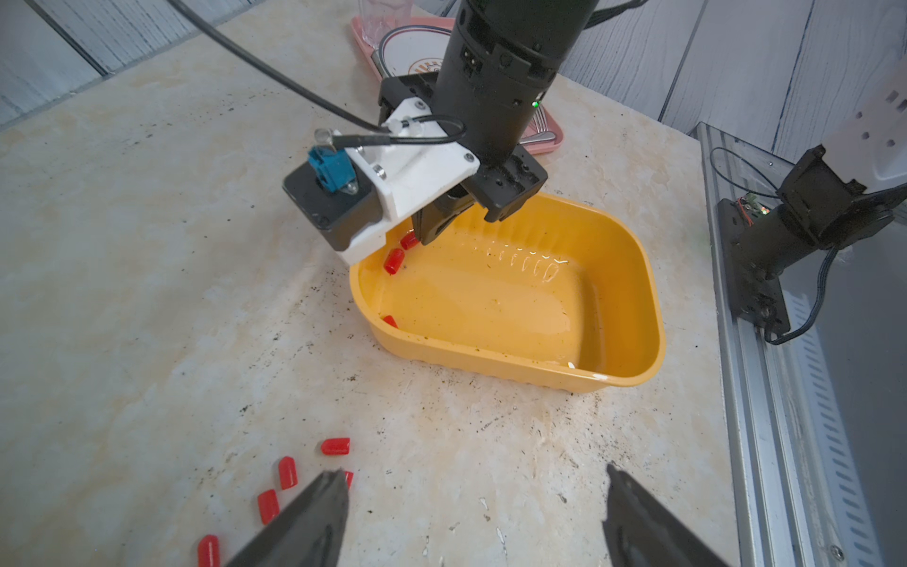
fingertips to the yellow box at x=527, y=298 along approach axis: 8.4 in.
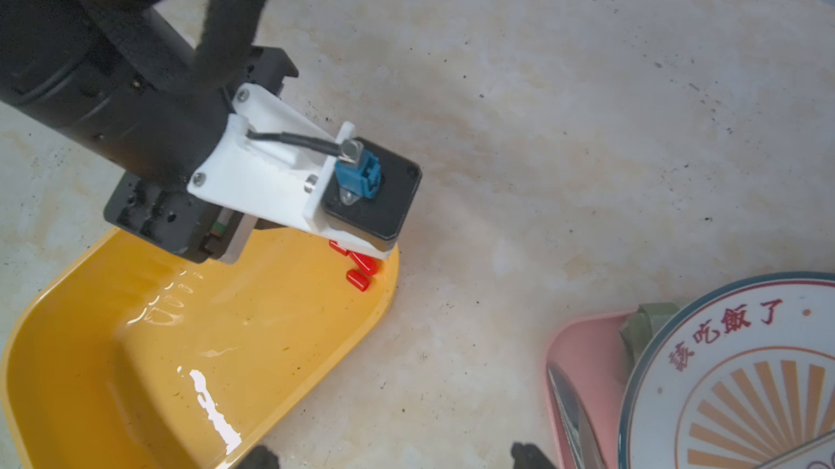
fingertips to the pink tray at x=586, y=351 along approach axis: 4.8 in.
